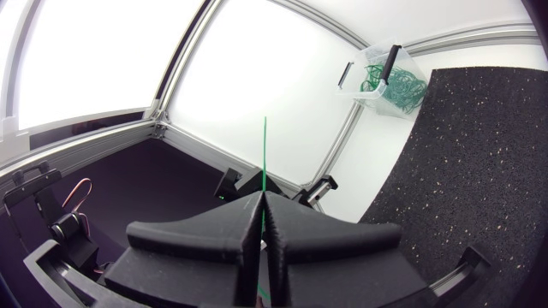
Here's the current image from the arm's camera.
Please verify whether the lens is less than 400 millimetres from the spot at pixel (x=364, y=168).
Answer:
no
Work out whether the spot at pixel (x=235, y=44) or the spot at pixel (x=431, y=157) is the more distant one.
Answer:
the spot at pixel (x=235, y=44)
Determine the distance from the spot at pixel (x=244, y=70) to the spot at pixel (x=364, y=168). Roughly is fine.
Answer:
588 millimetres
Now find how far the spot at pixel (x=349, y=162) is from the spot at pixel (x=378, y=179). Roughly is fine.
Answer:
198 millimetres
Give me the direct distance from the spot at pixel (x=346, y=81) to the spot at pixel (x=431, y=157). Roughly is fine.
Answer:
413 millimetres
